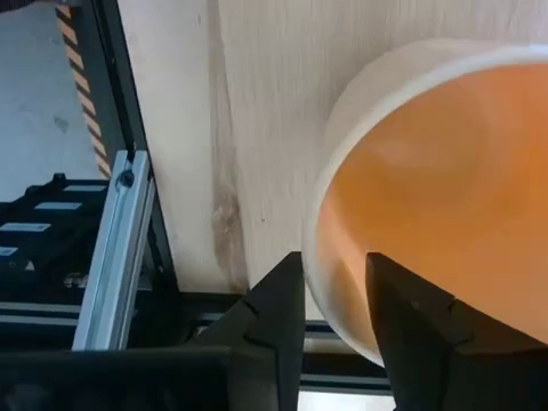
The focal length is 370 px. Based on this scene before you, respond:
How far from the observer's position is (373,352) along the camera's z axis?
4.13 inches

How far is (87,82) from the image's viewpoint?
0.226 m

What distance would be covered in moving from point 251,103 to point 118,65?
7.8cm

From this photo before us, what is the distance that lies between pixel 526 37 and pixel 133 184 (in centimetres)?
22.8

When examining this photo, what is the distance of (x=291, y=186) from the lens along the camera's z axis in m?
0.229

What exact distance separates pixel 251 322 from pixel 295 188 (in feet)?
0.549

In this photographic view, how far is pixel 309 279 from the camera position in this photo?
10.0 centimetres

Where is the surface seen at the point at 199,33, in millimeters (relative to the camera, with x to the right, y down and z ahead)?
(-39, -91, 201)

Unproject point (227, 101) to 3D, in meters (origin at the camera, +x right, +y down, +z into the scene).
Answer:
(-0.026, -0.059, 0.214)

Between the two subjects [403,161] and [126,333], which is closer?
[403,161]

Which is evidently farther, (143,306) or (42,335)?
(42,335)

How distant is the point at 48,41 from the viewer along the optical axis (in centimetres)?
100.7

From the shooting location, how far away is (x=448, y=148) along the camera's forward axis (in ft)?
0.559

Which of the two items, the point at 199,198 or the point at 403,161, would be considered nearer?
the point at 403,161

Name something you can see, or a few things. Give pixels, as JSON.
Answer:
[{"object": "orange mug", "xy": [516, 206]}]

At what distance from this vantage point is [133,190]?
9.27 inches

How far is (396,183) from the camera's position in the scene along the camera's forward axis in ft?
0.585

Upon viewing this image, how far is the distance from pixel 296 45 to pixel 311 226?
132 millimetres
